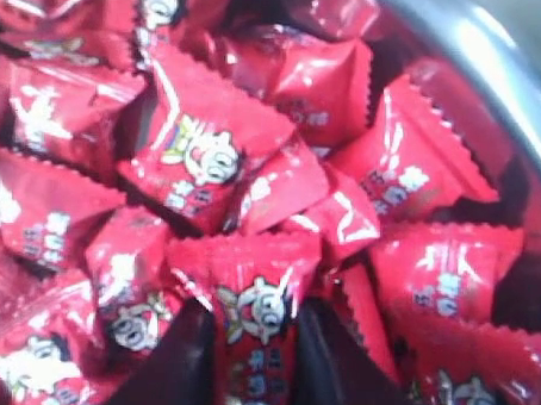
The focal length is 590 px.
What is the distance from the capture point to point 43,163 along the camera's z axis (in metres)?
0.124

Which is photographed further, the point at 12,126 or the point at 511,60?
the point at 12,126

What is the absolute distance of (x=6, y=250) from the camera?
129mm

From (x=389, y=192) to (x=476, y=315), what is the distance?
2.9cm

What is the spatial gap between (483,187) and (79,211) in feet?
0.272

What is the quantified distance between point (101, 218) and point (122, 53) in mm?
36

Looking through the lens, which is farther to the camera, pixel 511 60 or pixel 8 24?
pixel 8 24

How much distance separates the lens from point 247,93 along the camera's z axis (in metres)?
0.110

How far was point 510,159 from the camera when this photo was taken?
0.099 meters

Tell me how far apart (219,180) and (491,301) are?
58mm

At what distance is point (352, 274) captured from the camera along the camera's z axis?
0.126 metres

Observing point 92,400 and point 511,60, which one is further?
point 92,400

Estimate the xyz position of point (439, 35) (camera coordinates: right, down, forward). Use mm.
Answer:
(26, -26, 90)

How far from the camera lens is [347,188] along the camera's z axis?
0.112m

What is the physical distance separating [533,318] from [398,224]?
0.031 meters

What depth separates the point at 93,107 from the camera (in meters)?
0.120

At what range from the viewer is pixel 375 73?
0.371ft

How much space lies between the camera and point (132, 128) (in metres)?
0.124

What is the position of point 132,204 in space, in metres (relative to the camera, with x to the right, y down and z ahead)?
(-0.030, 0.000, 0.128)

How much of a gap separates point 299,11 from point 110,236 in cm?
6.2

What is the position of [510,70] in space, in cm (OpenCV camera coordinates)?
(3.6, -2.0, 9.0)
